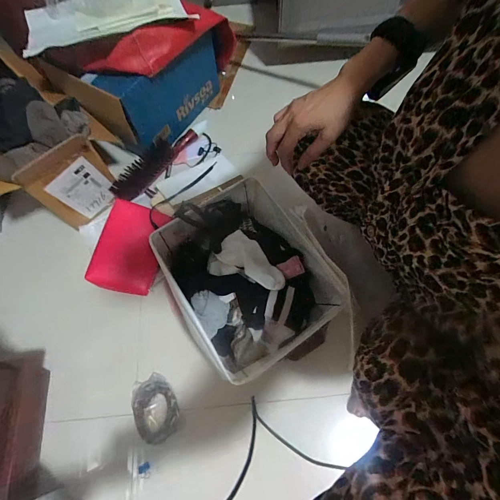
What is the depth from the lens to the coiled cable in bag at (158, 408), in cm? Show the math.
Edge pixels: (150, 375), (165, 440)
Actual size parallel to the image plane ≈ 12.6 cm
Size in pixels = √((165 − 150)² + (440 − 375)²) = 67 px
Focal length ≈ 310 px
Depth = focal length × actual size / size in pixels = 310 × 12.6 / 67 = 58.3 cm
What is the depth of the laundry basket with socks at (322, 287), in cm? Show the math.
Edge pixels: (171, 219), (276, 364)
Actual size parallel to the image plane ≈ 34.9 cm
Size in pixels = √((276 − 171)² + (364 − 219)²) = 179 px
Depth = focal length × actual size / size in pixels = 310 × 34.9 / 179 = 60.4 cm
